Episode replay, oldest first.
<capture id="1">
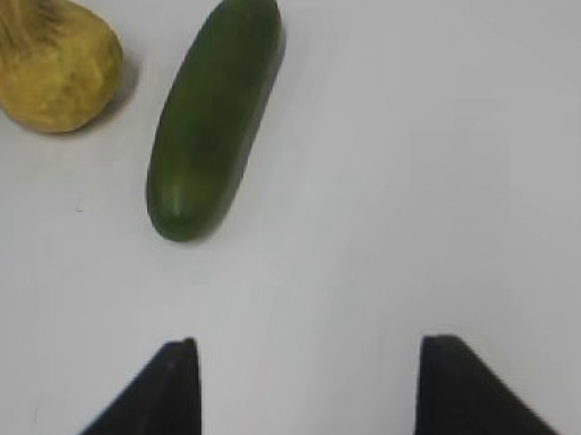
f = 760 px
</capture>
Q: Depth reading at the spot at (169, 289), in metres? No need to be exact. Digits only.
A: 0.38
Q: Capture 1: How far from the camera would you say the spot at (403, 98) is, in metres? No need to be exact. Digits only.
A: 0.45
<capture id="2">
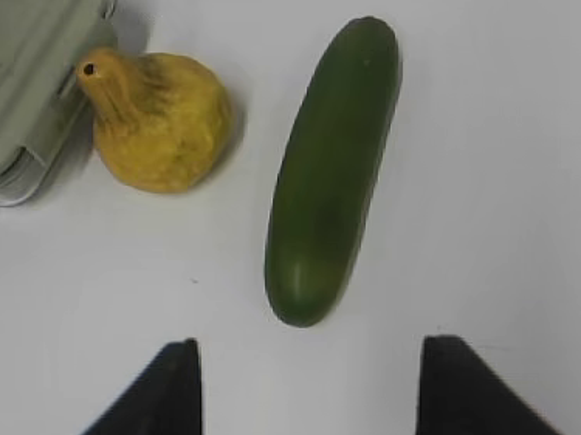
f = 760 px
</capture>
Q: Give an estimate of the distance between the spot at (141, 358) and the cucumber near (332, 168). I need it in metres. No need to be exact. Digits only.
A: 0.13
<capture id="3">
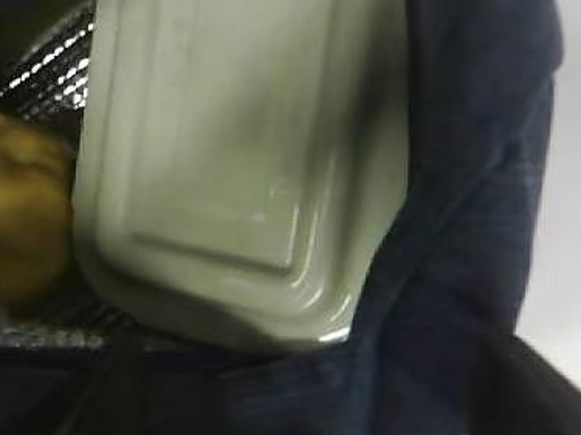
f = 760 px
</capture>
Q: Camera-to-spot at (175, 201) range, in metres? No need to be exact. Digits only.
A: 0.20
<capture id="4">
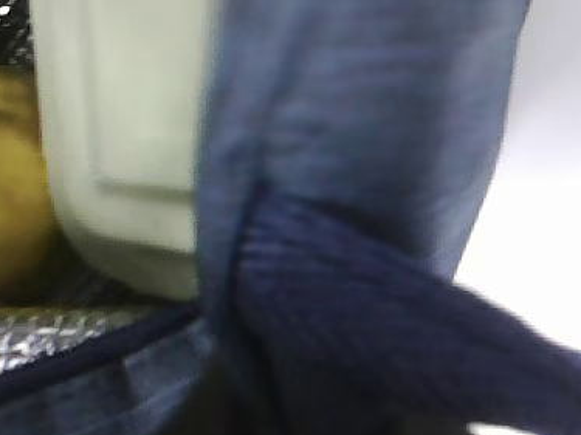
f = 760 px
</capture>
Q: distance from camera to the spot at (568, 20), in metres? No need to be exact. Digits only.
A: 0.20
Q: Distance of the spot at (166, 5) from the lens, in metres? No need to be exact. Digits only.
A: 0.15
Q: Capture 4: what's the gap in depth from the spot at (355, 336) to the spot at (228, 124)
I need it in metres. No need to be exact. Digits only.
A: 0.03
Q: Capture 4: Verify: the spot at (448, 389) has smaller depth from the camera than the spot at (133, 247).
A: Yes
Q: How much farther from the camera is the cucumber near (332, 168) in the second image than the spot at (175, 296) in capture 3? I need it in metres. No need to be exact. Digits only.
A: 0.16
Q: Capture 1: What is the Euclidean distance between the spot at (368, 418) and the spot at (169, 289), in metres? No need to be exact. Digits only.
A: 0.12
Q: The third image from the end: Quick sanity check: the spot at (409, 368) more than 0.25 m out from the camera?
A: Yes
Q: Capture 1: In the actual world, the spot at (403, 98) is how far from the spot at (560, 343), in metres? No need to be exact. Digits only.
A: 0.17
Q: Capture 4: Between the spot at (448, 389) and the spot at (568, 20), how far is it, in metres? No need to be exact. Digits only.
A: 0.12
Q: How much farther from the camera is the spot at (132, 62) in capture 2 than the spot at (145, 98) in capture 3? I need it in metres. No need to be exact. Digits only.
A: 0.15
